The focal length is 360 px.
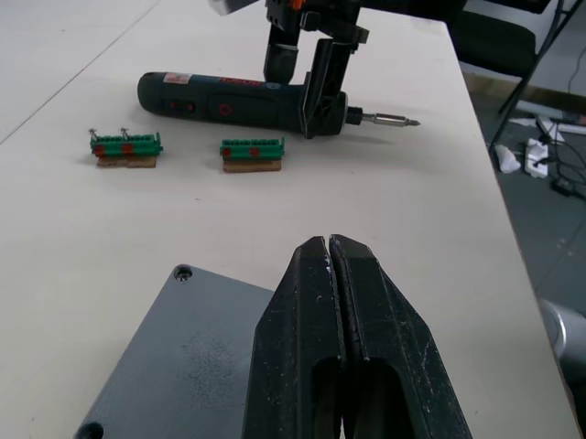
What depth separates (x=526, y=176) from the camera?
1451mm

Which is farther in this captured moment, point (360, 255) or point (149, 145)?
point (149, 145)

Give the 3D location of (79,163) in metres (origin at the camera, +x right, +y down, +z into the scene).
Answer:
(-0.156, -0.040, 0.258)

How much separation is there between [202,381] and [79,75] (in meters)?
0.329

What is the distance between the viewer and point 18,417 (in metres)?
0.152

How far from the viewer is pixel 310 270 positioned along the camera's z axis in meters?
0.074

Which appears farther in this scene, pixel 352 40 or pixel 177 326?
pixel 352 40

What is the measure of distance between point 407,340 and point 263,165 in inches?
8.77

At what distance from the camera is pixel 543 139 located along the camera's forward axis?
5.262 feet

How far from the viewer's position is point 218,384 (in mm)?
121

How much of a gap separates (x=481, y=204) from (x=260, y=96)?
190 mm

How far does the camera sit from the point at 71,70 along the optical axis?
0.333 metres

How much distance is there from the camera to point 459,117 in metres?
0.356

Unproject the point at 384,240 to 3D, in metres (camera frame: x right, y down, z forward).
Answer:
(0.059, 0.014, 0.238)

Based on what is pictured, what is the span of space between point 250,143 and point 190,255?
0.098m

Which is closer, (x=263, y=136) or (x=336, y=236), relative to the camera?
(x=336, y=236)

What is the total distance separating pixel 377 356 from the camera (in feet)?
0.188
